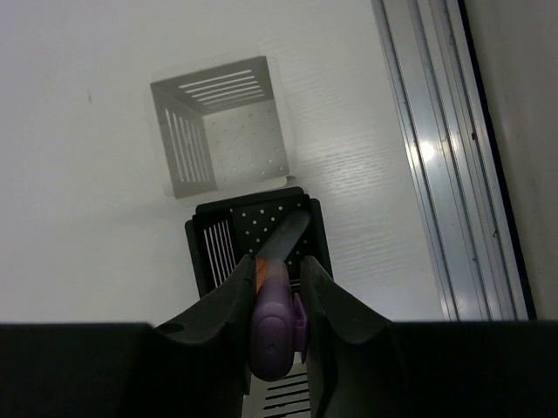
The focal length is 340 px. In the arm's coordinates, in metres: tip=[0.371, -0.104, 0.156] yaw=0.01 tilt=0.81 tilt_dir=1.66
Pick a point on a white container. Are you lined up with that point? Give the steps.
White container: pixel (218, 115)
Where the gripper would land, going straight down: (278, 263)
Gap right in the picture ≈ -0.070 m
Gap up in the picture ≈ 0.103 m
Picture right, in the arm's axes = (cos(yaw), sin(yaw)) = (cos(0.01), sin(0.01)) = (1.000, 0.010)
Picture up, in the arm's axes = (-sin(yaw), cos(yaw)) = (-0.010, 1.000)
Move = gap right * picture right + gap up * picture up = -0.070 * (1.000, 0.010) + 0.103 * (-0.010, 1.000) = (-0.071, 0.102) m
New position = tip + move = (0.371, -0.104) + (-0.071, 0.102) = (0.300, -0.002) m
Distance to move = sqrt((-0.071)^2 + 0.102^2) = 0.124 m
Lined up (within 0.02 m)? 0.124 >= 0.02, so no
